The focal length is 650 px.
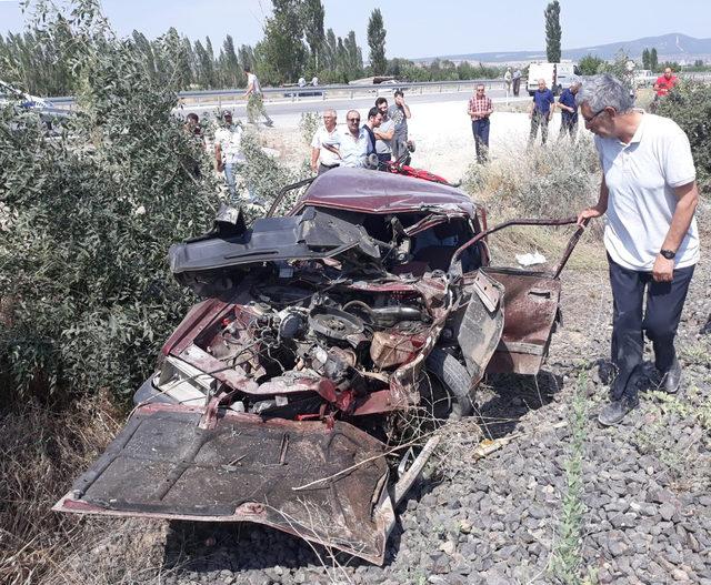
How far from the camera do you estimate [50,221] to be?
5.32 m

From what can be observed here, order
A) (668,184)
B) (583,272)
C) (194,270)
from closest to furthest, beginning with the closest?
(668,184) → (194,270) → (583,272)

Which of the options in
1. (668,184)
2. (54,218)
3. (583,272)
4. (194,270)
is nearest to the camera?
(668,184)

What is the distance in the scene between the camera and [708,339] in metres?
5.02

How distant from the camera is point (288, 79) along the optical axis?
130 ft

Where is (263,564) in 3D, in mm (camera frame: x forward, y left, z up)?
(3543, 500, -1484)

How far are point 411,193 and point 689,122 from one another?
7.93m

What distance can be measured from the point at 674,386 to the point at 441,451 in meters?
1.52

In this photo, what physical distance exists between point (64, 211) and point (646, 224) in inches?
172

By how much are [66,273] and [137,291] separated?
0.60 meters

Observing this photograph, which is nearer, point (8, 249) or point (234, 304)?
point (234, 304)

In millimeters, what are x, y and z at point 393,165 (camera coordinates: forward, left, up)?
(8406, -496, 1639)

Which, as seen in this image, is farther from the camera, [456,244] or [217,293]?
[456,244]

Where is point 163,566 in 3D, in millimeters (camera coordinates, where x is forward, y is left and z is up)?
(3584, 1057, -1514)

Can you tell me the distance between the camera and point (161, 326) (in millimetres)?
5605

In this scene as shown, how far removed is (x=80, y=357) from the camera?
534cm

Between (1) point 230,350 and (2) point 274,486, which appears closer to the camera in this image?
(2) point 274,486

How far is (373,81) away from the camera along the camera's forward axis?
4216cm

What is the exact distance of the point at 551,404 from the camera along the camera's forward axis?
15.0 ft

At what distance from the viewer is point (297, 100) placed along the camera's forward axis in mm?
30672

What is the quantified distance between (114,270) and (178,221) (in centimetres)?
69

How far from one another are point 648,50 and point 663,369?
69.6 meters

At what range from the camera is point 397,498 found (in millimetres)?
3566
